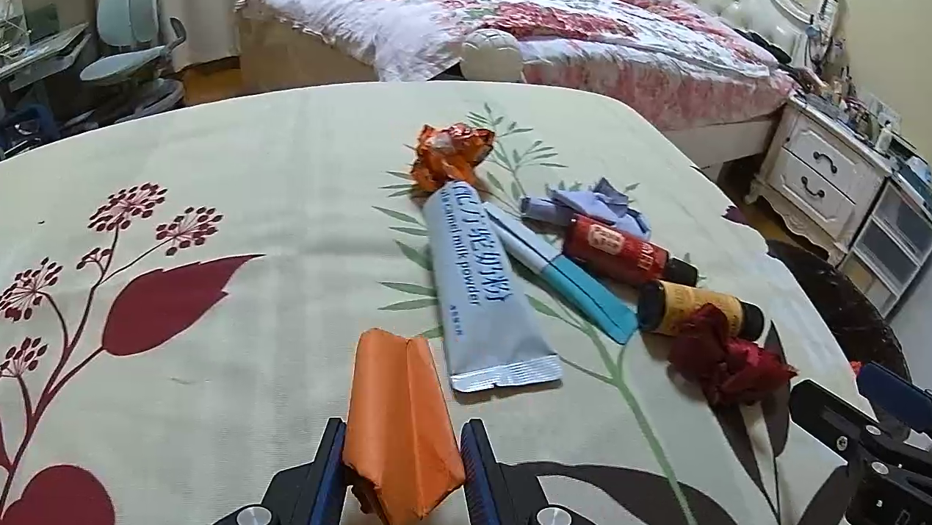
(1) A sideways reach starts at the orange wrapper at <449, 152> and ends at the red bottle at <618, 248>. Which image direction is that, right or left?
Solution: Right
(2) Scanning upward from the bottom edge of the image, which of the orange wrapper at <449, 152> or the blue tube at <578, 284> do you hit last?
Solution: The orange wrapper
(3) After the wrist spins the camera half a turn around its viewing axis, where would the silver milk powder sachet at <482, 281> be relative to the yellow bottle at <691, 306>: left or right?
Solution: Right
